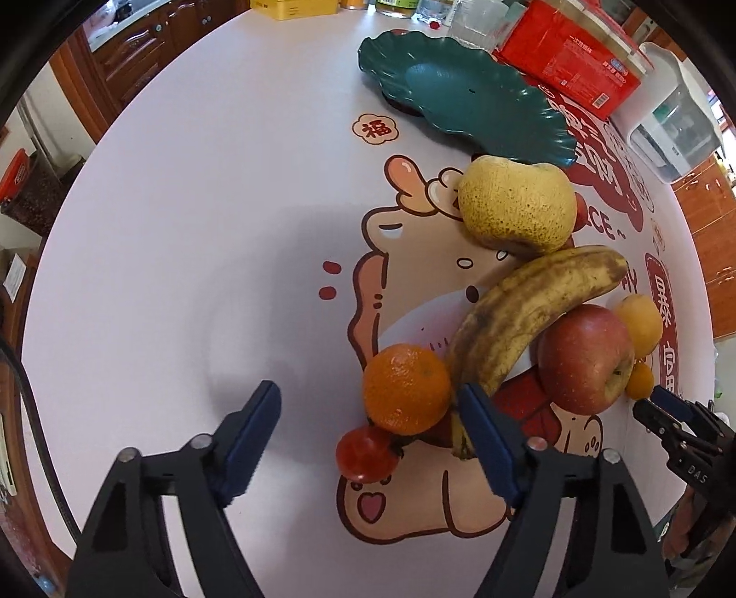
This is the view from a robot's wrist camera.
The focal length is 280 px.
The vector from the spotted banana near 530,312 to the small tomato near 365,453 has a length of 3.9 inches.
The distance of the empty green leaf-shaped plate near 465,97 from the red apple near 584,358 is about 10.0 inches.
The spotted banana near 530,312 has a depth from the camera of 4.8 inches.
